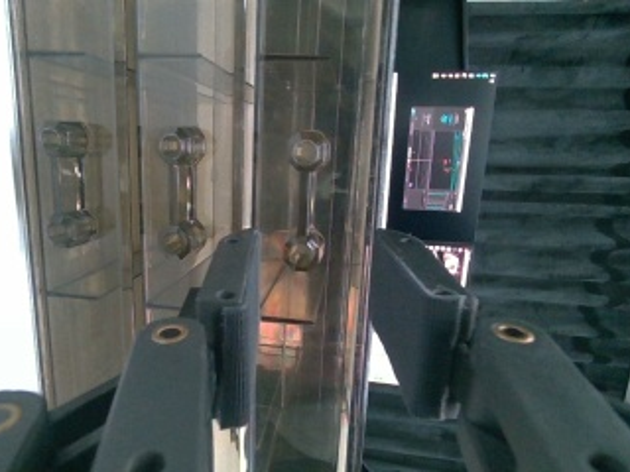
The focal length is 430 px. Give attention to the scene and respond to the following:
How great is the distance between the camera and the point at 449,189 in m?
1.675

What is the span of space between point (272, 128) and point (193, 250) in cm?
3.3

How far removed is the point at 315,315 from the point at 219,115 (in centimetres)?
5.0

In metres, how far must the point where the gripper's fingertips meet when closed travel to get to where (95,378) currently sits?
0.072

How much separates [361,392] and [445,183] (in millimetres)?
1657

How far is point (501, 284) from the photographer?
2.143 meters

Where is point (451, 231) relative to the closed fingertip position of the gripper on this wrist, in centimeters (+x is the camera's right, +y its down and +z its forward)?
(52.5, -2.6, 158.8)

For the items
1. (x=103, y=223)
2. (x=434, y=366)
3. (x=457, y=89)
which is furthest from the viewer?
(x=457, y=89)

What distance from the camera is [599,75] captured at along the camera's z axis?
194.9cm

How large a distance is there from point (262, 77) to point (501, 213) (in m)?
2.184

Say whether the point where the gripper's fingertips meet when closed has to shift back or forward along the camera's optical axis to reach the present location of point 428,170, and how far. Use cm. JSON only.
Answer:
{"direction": "forward", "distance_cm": 155.6}

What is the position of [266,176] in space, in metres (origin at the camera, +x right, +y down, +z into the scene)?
(-0.011, -0.013, 0.093)

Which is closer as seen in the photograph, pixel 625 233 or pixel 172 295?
pixel 172 295

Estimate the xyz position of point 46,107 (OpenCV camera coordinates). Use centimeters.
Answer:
(-6.2, -3.0, 9.3)

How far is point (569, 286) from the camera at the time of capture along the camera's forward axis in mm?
2126

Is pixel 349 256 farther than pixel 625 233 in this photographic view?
No

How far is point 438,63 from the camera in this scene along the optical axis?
1699 millimetres

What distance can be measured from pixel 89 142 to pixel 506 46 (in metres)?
2.223

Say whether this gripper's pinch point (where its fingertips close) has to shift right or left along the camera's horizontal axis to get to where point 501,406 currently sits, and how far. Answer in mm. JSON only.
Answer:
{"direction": "right", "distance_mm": 25}

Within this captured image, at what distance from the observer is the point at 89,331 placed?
0.112m

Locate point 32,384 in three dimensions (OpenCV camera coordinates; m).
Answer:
(-0.083, 0.044, 0.119)

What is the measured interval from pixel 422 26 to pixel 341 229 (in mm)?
1885

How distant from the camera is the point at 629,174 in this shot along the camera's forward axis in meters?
2.012

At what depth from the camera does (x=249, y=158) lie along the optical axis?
0.093 meters

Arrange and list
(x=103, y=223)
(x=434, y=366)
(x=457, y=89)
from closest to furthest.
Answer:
(x=434, y=366) → (x=103, y=223) → (x=457, y=89)

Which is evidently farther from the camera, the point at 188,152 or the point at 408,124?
the point at 408,124

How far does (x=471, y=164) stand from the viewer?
1655 mm
